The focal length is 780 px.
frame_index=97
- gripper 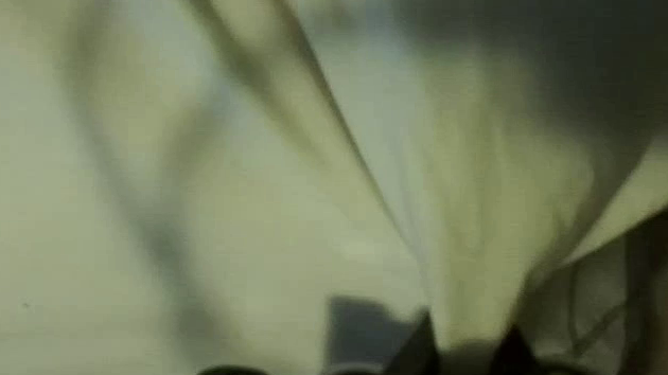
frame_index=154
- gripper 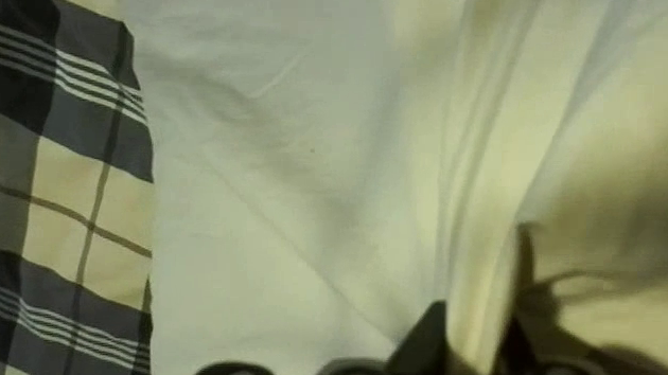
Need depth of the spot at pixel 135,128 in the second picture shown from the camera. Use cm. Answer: 80.6 centimetres
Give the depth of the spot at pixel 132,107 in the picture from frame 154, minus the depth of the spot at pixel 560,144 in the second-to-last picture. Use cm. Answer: 67.0 centimetres
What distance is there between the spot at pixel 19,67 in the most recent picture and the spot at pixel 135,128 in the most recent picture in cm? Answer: 14.1 centimetres
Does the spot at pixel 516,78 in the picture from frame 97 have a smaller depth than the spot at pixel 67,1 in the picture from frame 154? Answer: yes
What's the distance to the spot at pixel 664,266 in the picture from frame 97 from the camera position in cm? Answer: 98.1 centimetres
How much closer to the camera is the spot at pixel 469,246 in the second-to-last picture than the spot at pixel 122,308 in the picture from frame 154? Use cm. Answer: 76.7 centimetres
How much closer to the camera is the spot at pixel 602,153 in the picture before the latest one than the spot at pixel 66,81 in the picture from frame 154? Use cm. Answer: 68.2 centimetres
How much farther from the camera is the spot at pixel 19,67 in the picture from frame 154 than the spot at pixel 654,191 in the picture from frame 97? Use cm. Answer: 68.7 centimetres
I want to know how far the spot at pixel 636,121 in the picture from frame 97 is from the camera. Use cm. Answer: 13.2 centimetres
